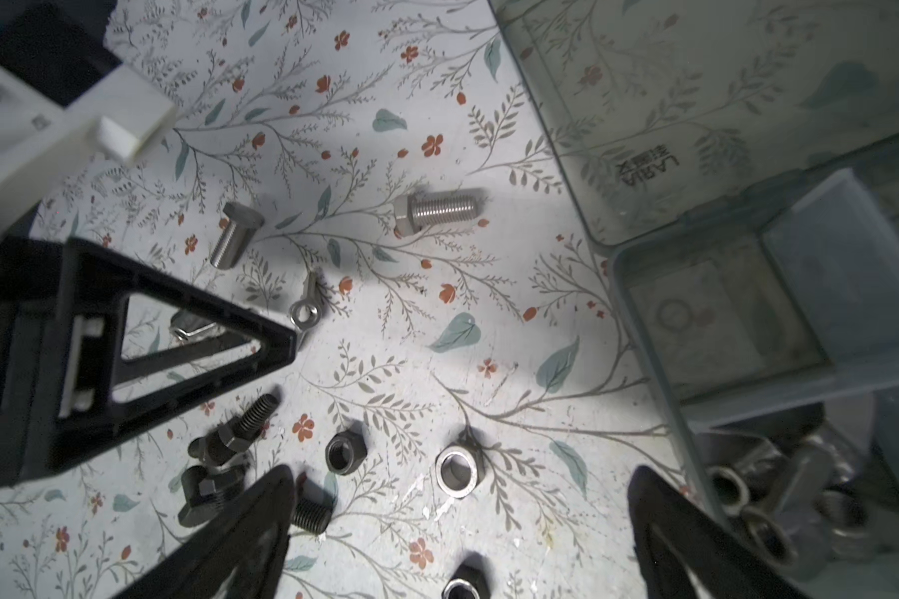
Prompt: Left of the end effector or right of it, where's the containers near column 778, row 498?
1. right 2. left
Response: 1

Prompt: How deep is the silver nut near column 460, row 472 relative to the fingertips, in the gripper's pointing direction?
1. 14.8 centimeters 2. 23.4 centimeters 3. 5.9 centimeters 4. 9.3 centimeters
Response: 3

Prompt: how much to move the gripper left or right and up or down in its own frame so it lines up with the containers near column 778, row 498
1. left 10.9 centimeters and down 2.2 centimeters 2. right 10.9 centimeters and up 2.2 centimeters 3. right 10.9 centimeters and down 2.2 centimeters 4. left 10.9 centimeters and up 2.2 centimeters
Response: 3

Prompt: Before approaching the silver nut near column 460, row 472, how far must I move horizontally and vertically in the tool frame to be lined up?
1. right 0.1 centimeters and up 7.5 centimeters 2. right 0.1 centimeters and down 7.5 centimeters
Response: 2

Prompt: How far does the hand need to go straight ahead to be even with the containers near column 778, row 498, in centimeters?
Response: 0.9 centimeters

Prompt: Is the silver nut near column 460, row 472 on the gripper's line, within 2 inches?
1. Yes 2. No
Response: 2

